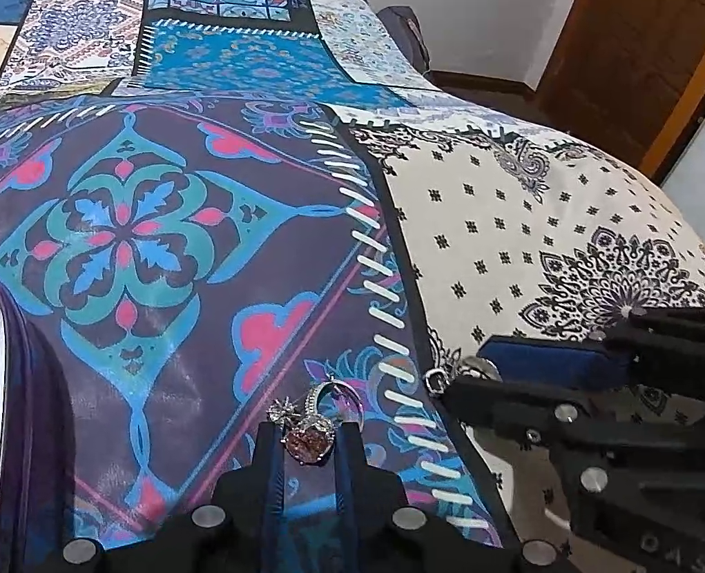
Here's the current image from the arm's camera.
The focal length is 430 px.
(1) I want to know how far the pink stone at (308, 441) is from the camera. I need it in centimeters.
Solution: approx. 12.1cm
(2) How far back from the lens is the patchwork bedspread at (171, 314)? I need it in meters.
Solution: approx. 0.125m
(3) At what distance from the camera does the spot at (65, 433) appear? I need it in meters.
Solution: approx. 0.094m
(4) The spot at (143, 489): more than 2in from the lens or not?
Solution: yes
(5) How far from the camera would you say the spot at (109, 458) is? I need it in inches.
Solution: approx. 3.8in
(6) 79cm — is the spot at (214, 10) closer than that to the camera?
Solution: yes
